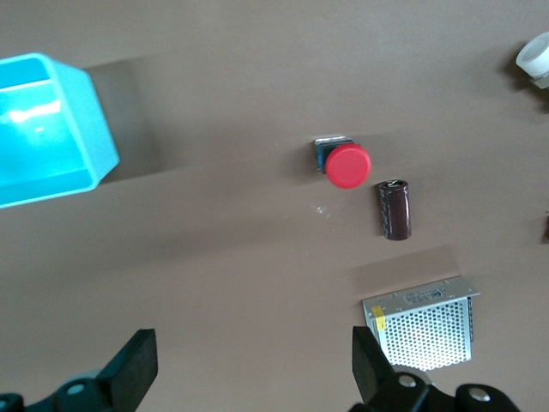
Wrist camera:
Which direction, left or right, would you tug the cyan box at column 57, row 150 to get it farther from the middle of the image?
Left
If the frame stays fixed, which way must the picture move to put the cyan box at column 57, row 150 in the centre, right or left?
Right
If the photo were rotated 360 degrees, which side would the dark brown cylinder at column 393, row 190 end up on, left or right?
Right
